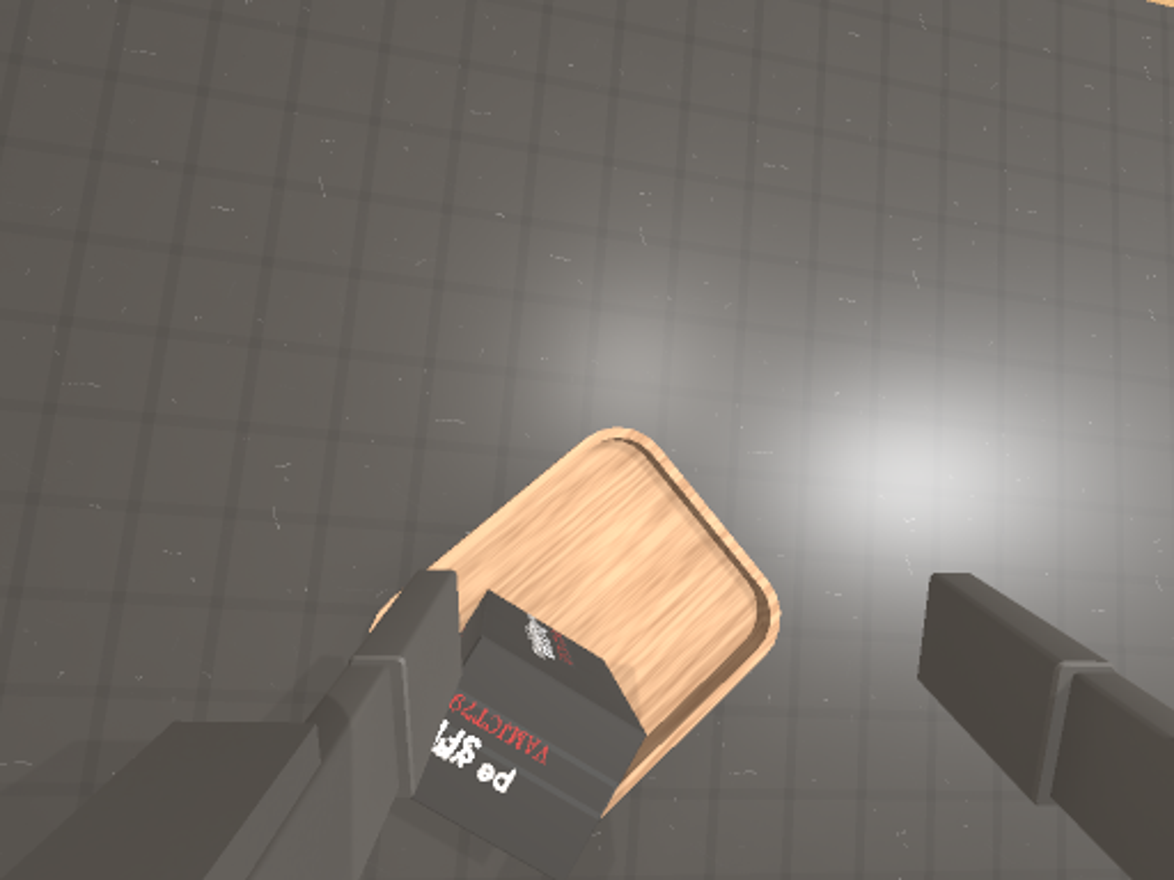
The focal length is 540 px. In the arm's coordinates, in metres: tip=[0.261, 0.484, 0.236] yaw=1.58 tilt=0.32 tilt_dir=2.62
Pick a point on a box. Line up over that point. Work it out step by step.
Box: at (528, 739)
Where the gripper would land: (588, 550)
Error right in the picture: about -0.032 m
Error up in the picture: about -0.051 m
Picture right, in the arm's axes = (cos(yaw), sin(yaw)) = (cos(1.58), sin(1.58)) = (-0.009, 1.000)
Picture up, in the arm's axes = (-sin(yaw), cos(yaw)) = (-1.000, -0.009)
Move = error right * picture right + error up * picture up = -0.032 * (-0.009, 1.000) + (-0.051) * (-1.000, -0.009) = (0.051, -0.032) m
Goal = tip + move = (0.261, 0.484) + (0.051, -0.032) = (0.312, 0.452) m
Distance to move = sqrt(0.051^2 + (-0.032)^2) = 0.060 m
Already lined up (within 0.02 m)? 0.060 >= 0.02, so no
